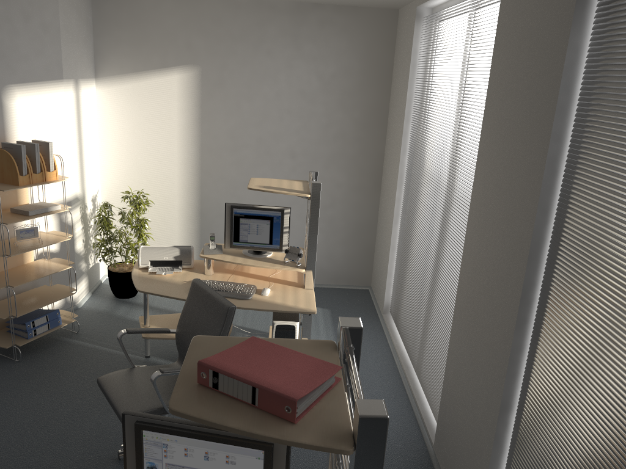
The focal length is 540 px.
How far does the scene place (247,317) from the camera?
17.4 feet

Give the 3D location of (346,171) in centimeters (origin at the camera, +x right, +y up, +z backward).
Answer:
(36, 67, -583)

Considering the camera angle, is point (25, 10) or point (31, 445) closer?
point (31, 445)

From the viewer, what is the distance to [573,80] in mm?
2118

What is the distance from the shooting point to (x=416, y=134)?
15.7 feet

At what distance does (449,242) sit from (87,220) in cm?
366

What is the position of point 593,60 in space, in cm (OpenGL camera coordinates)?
(105, 65, -202)

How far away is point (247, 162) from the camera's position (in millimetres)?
5756

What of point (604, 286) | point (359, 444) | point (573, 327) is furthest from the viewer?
point (573, 327)

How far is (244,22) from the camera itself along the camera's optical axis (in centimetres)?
536

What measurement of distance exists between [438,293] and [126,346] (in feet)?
8.71

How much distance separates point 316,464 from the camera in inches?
133

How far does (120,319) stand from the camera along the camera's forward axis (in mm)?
5082

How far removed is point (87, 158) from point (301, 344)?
14.2 ft

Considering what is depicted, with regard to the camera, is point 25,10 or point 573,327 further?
point 25,10

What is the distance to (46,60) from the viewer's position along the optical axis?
14.8ft

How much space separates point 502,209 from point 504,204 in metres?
0.03

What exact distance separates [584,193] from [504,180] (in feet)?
1.93

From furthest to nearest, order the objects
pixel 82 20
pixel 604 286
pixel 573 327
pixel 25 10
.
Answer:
pixel 82 20, pixel 25 10, pixel 573 327, pixel 604 286

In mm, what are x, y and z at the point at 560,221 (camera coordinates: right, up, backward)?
(1005, 53, -2203)

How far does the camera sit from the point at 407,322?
4.67 m

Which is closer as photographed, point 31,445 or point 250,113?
point 31,445

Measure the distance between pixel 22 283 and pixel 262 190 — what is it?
2.00 m
